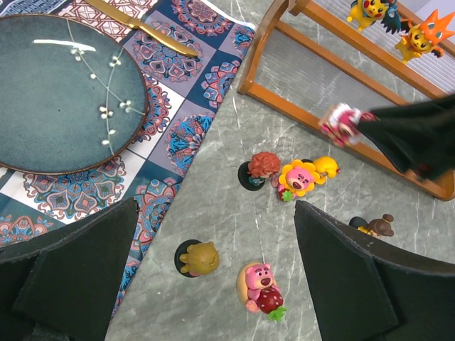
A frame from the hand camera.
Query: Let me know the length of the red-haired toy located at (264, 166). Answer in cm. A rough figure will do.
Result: Estimated 7 cm.
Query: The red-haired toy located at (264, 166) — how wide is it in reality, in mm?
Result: The red-haired toy located at (264, 166): about 35 mm.
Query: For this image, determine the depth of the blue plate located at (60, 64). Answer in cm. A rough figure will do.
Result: About 35 cm.
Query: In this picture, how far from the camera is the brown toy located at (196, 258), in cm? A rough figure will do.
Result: I'd estimate 31 cm.
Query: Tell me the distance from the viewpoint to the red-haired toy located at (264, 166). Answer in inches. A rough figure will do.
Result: Roughly 15 in from the viewpoint.
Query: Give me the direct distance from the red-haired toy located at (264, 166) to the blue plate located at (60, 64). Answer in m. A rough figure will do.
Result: Just about 0.30 m.
